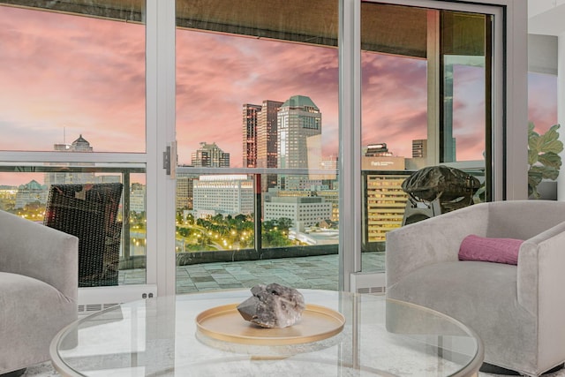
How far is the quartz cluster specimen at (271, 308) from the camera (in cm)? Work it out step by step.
Edge pixels: (236, 306), (305, 306)
Real span ≈ 20.3 cm
Apparent span = 305 - 236 = 69 px
Focal length ≈ 530 px
Depth = focal length * real span / apparent span = 530 * 20.3 / 69 = 155.9 cm
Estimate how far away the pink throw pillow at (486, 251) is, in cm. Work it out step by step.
Edge pixels: (459, 247), (519, 252)
Real span ≈ 30.2 cm
Apparent span = sqrt((519 - 459)^2 + (252 - 247)^2) = 60 px
Depth = focal length * real span / apparent span = 530 * 30.2 / 60 = 266.8 cm
